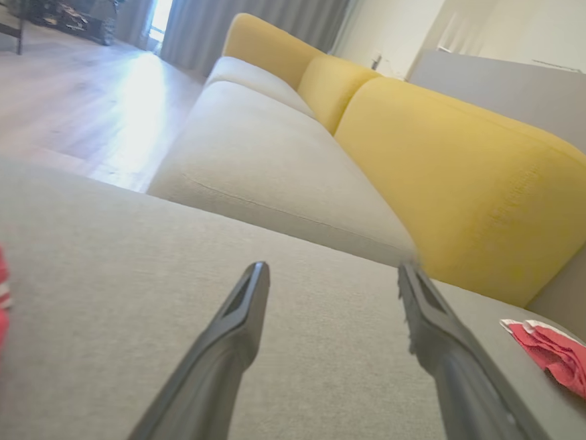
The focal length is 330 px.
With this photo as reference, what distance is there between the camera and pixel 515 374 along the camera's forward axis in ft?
1.093

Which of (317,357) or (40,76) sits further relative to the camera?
(40,76)

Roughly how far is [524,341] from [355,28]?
3053 millimetres

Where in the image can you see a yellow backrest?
(471, 188)

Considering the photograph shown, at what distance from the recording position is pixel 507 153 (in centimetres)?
64.2

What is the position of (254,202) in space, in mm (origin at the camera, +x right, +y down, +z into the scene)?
(-66, -30, 586)

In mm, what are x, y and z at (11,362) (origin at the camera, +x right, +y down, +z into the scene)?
(-148, 75, 178)

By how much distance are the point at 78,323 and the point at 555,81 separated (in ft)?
4.165

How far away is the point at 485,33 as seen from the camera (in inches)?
66.12

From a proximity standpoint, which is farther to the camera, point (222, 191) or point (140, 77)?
point (140, 77)

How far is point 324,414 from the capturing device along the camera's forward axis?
0.697 ft

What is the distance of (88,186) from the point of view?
1.199 feet

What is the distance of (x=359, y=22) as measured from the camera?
111.17 inches

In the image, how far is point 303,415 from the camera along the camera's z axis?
207 millimetres

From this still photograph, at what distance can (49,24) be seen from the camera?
2569 millimetres

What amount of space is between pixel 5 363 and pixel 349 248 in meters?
0.535

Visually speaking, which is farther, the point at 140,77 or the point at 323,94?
the point at 140,77

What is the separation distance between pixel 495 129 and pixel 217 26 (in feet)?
10.694
